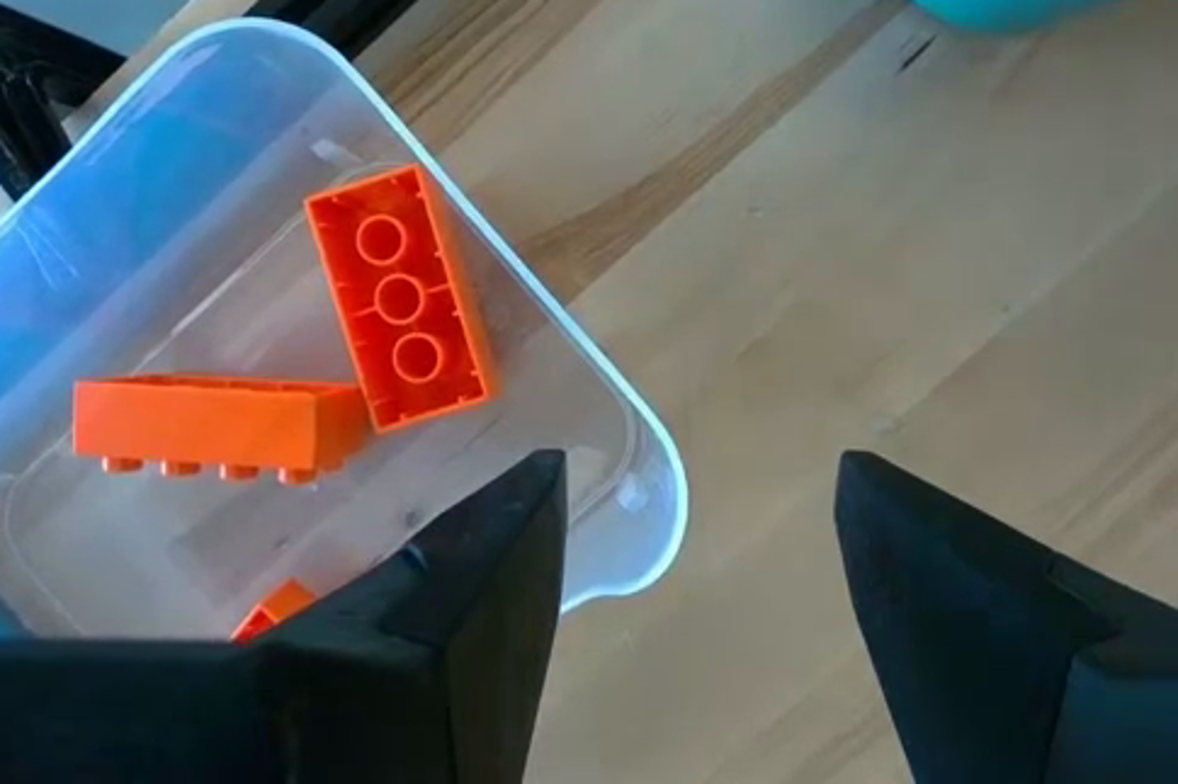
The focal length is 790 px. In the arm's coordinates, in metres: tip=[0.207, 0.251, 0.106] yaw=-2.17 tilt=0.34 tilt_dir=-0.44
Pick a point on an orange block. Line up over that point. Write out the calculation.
Orange block: at (382, 217)
Where the gripper would land: (704, 414)
Gap right in the image ≈ -0.084 m
Gap up in the image ≈ 0.054 m
Image right, in the arm's axes = (cos(yaw), sin(yaw)) = (cos(-2.17), sin(-2.17)) = (-0.564, -0.826)
Image up, in the arm's axes = (-sin(yaw), cos(yaw)) = (0.826, -0.564)
Move = gap right * image right + gap up * image up = -0.084 * (-0.564, -0.826) + 0.054 * (0.826, -0.564) = (0.092, 0.039) m
Goal = tip + move = (0.207, 0.251) + (0.092, 0.039) = (0.299, 0.290) m
Distance to move = sqrt(0.092^2 + 0.039^2) = 0.100 m
Lined up already (within 0.02 m)? 0.100 >= 0.02, so no
